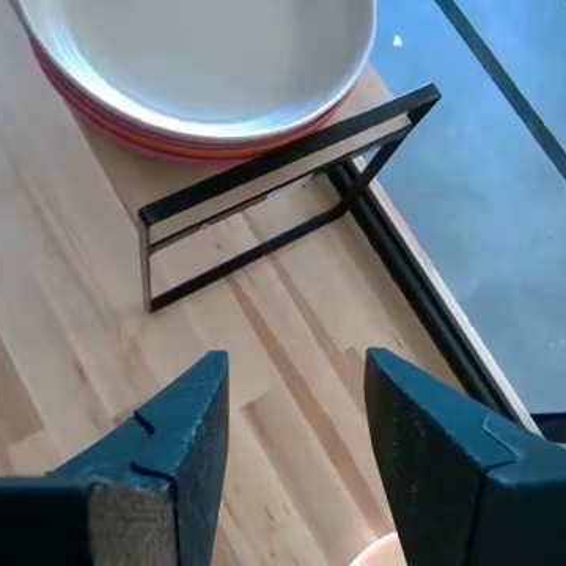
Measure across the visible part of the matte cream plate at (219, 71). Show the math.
Actual size ≈ 16.2 cm
Edge pixels: (63, 71), (359, 71)
Size in the image = 359 − 63 = 296 px
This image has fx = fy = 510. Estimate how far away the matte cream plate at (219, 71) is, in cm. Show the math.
Distance = focal length × actual size / size in the image = 510 × 16.2 / 296 = 27.9 cm
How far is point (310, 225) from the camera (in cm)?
47.3
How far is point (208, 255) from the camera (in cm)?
44.6
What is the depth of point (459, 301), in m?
1.497
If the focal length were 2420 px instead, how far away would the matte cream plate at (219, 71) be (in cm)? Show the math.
Distance = focal length × actual size / size in the image = 2420 × 16.2 / 296 = 132.4 cm
